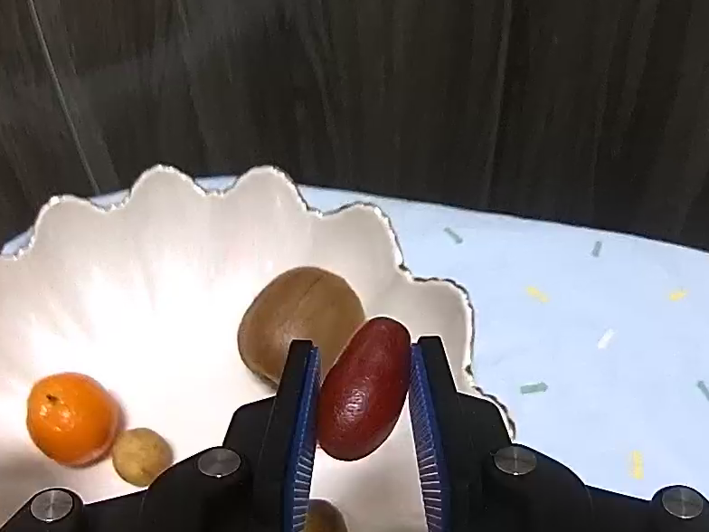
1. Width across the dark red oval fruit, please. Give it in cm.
About 1.7 centimeters.
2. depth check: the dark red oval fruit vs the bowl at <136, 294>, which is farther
The bowl.
